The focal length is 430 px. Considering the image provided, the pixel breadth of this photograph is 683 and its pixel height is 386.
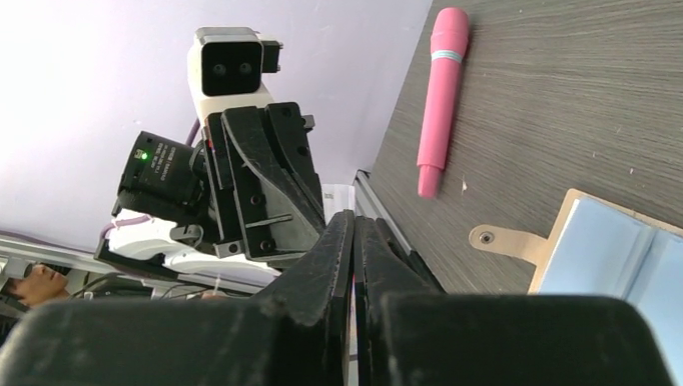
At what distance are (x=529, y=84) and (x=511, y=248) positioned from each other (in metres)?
0.16

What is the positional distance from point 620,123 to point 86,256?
0.81m

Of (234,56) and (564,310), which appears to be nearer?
(564,310)

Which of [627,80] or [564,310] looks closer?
[564,310]

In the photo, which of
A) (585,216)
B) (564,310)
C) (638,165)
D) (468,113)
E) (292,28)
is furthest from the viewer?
(292,28)

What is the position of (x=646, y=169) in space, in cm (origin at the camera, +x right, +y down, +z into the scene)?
(18.2, -1.4, 24.7)

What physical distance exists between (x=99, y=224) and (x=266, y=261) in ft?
2.04

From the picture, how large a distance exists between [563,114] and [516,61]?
106 mm

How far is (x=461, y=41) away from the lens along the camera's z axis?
504mm

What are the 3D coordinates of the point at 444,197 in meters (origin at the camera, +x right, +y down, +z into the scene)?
(0.116, 0.005, 0.485)

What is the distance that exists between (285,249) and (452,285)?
22.2cm

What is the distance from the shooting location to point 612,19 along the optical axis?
0.991ft

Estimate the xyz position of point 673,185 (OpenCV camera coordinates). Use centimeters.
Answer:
(18.4, -0.4, 22.9)

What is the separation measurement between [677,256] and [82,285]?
0.89 m

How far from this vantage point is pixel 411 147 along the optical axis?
0.62m

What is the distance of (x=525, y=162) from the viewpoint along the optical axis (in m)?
0.36

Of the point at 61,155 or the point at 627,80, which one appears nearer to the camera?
the point at 627,80

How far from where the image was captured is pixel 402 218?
584 mm

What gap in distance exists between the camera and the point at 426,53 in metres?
0.65

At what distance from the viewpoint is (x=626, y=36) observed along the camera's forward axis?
285 millimetres

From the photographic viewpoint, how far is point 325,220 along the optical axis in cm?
23.5

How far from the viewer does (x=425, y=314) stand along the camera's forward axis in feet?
0.11

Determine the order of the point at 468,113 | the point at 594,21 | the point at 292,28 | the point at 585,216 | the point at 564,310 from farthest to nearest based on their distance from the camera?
the point at 292,28
the point at 468,113
the point at 594,21
the point at 585,216
the point at 564,310
